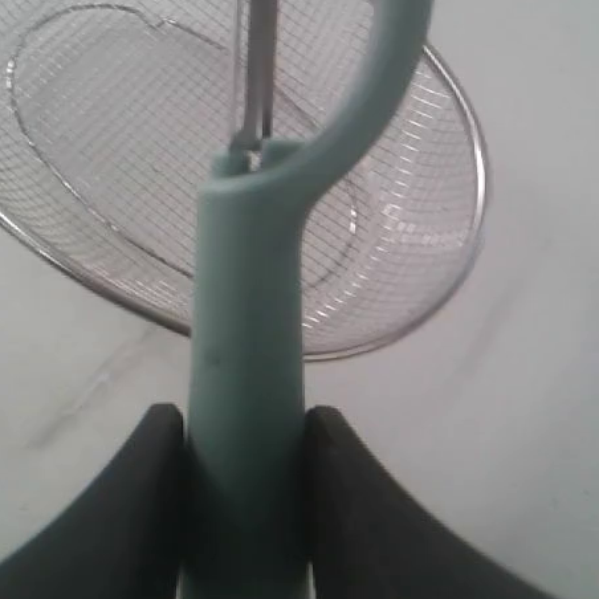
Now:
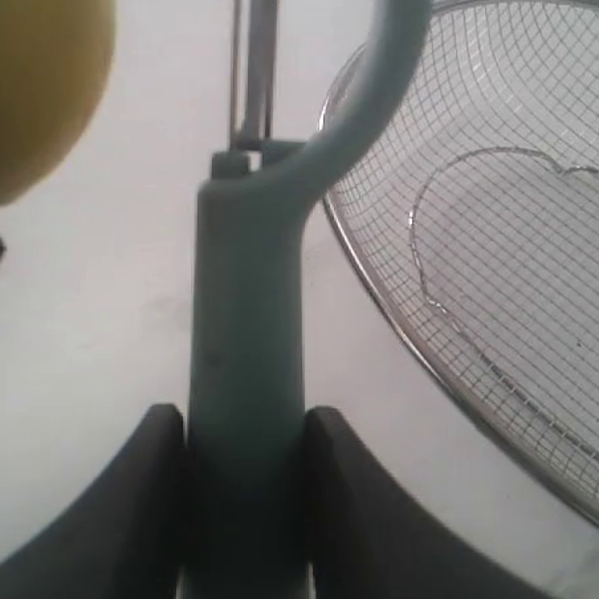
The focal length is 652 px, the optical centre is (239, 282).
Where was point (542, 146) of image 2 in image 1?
[131, 2]
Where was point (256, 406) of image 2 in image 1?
moved
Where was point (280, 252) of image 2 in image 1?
moved
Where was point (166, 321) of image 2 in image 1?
out of view
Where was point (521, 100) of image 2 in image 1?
out of view
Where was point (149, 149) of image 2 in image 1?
out of view
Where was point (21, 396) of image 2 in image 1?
out of view
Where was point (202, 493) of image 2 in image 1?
moved
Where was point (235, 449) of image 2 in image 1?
moved
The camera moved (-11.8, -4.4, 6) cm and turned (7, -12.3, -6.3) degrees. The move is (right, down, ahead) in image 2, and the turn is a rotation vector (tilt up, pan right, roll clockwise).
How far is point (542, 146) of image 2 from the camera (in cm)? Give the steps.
Same point in image 1: (131, 2)
Lens distortion: small
Without the rotation = (131, 2) rotated by (-7, 12.3, 6.3) degrees = (299, 92)
Shift in x = 299 - 542 = -243 px
Pixels from centre = 299 - 239 = 60 px
Depth = (focal length * move right - pixels from centre * move ahead) / shift = (652 * (-11.8) - 60 * 6) / (-243) = (-7693.6 - 360) / (-243) = -8053.6 / (-243) = 33.1 cm
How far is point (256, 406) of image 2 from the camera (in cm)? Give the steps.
Same point in image 1: it moved, so can't triangulate
Depth by eye ~ 10.2 cm
